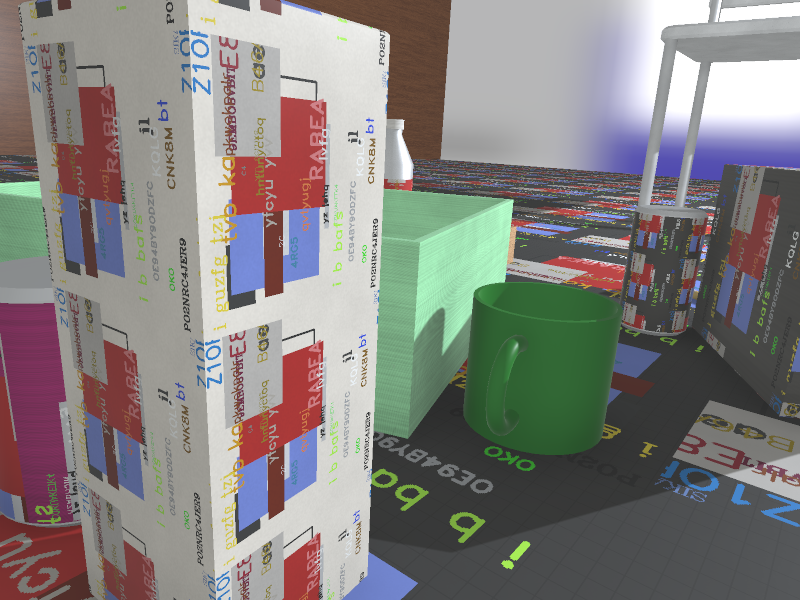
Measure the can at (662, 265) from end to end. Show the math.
True size ≈ 12.4 cm
Edges: (651, 334), (672, 206)
Size in the image = sqrt((672 - 651)^2 + (334 - 206)^2) = 130 px
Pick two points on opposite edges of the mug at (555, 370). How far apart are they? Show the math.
True size ≈ 8.5 cm
Edges: (468, 356), (611, 380)
Size in the image = sqrt((611 - 468)^2 + (380 - 356)^2) = 145 px
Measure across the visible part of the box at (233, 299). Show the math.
True size ≈ 10.5 cm
Edges: (54, 299), (378, 299)
Size in the image = 378 - 54 = 324 px
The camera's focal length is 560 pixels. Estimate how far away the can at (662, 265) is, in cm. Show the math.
Distance from the camera = focal length * true size / size in the image = 560 * 12.4 / 130 = 53.4 cm
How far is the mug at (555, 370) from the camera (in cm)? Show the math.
Distance from the camera = focal length * true size / size in the image = 560 * 8.5 / 145 = 32.8 cm
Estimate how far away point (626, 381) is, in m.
0.442
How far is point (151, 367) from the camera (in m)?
0.157
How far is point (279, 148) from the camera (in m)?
0.148
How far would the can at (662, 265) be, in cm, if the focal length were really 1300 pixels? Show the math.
Distance from the camera = focal length * true size / size in the image = 1300 * 12.4 / 130 = 124.0 cm
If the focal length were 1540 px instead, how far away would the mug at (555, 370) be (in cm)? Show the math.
Distance from the camera = focal length * true size / size in the image = 1540 * 8.5 / 145 = 90.3 cm
